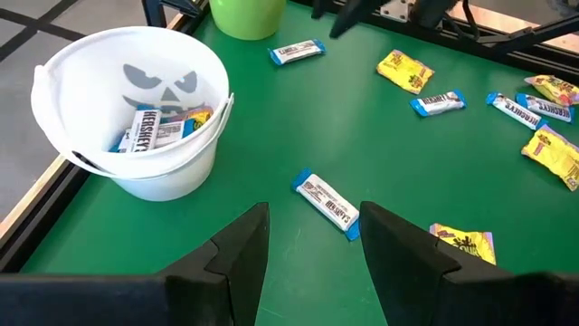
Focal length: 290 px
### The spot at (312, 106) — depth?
40.9 centimetres.

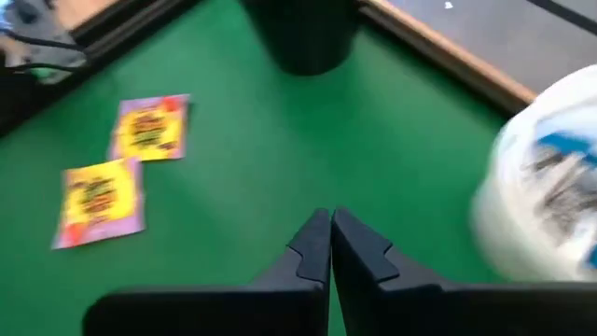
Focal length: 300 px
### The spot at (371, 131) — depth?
30.8 centimetres.

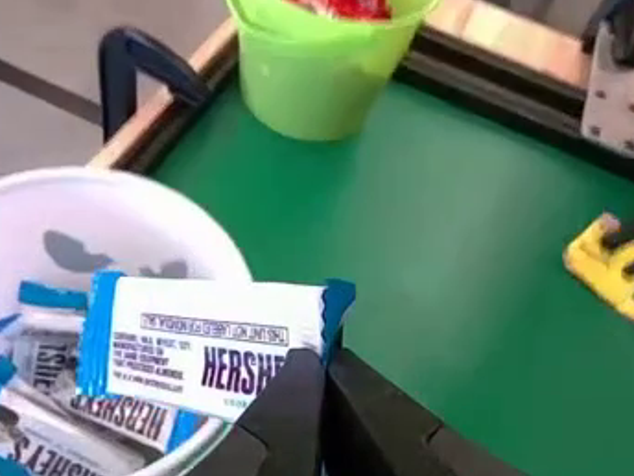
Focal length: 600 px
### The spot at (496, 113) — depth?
53.0 centimetres.

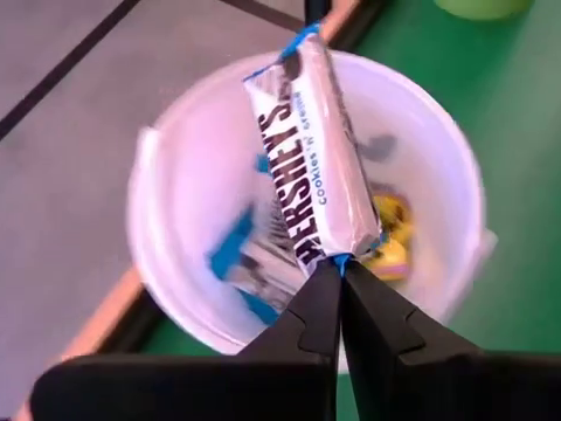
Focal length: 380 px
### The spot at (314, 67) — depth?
11.3 centimetres.

